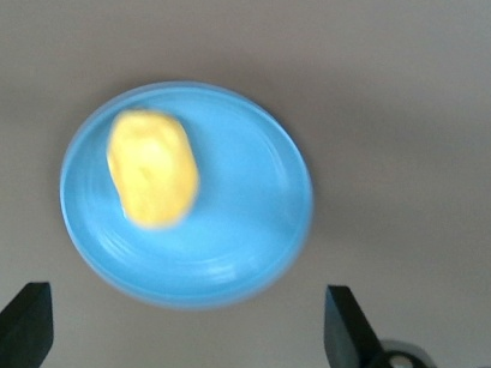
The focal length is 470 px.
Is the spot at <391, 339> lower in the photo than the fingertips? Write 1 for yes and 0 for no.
1
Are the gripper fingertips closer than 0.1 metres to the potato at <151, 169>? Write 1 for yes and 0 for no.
0
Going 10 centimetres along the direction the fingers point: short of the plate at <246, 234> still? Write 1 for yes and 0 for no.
1
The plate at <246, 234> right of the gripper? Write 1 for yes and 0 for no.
1
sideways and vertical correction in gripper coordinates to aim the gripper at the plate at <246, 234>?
right 0.032 metres, down 0.057 metres
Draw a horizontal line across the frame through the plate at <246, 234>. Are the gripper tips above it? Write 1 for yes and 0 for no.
0
